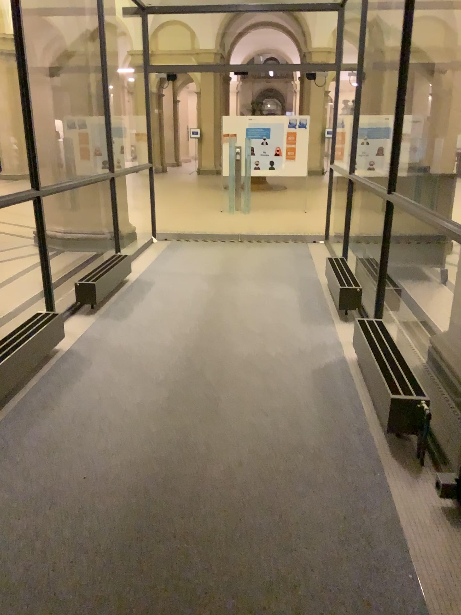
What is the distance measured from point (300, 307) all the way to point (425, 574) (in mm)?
3053

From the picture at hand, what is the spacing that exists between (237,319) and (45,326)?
166 cm

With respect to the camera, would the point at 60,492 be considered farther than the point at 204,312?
No

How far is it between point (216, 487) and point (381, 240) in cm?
231

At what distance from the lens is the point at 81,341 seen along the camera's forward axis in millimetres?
4043

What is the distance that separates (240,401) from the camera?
10.4ft

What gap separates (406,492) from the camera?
7.78ft

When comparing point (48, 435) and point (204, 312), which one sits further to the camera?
point (204, 312)

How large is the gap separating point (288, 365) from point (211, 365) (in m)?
0.56

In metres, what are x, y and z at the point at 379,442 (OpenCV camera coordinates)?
(0.81, 0.76, 2.75)

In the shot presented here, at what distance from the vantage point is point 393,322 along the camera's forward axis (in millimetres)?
3748

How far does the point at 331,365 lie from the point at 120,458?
172cm

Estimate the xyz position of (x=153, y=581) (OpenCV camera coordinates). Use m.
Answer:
(-0.28, 1.04, 1.89)

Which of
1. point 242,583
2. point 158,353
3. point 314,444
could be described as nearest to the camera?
point 242,583

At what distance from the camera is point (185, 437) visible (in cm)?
280

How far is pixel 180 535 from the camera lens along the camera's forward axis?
210 centimetres

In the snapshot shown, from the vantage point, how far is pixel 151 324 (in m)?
4.42

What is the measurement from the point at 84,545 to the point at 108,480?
40 centimetres

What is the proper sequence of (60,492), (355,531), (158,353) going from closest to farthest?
(355,531)
(60,492)
(158,353)

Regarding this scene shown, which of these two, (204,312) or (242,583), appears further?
(204,312)

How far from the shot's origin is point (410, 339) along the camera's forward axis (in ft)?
11.5

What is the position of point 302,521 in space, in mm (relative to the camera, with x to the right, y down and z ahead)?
(313, 945, 2182)

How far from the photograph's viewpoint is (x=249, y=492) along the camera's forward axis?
236 cm
